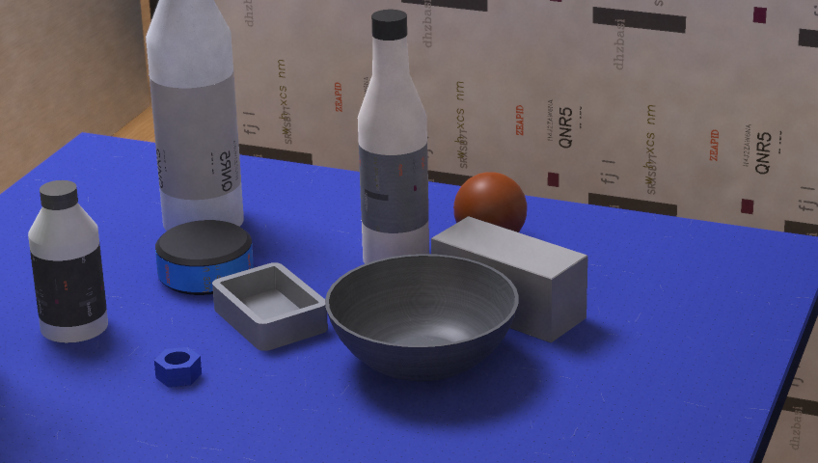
1. Estimate the true distance between the nut located at [177, 367] and the ball located at [492, 201].
About 0.34 m, straight-line.
2. How long would a straight line from the bottle located at [393, 149] to the box located at [530, 270] be?
Roughly 0.17 m.
3. How much distance separates the camera from the ball located at [492, 201]?
Maybe 1.66 m.
4. please estimate depth for the box located at [530, 270]
Approximately 1.52 m.
5. Give me the depth of the bottle located at [393, 149].
Roughly 1.60 m.
6. Hey, which is nearer the camera, pixel [247, 119] or the nut located at [177, 367]?
I'd say the nut located at [177, 367].
7. What's the distance from my viewpoint to pixel [82, 238]?
I'd estimate 1.52 m.
8. How far off is pixel [425, 188] from whoever took this picture?
It's about 1.64 m away.
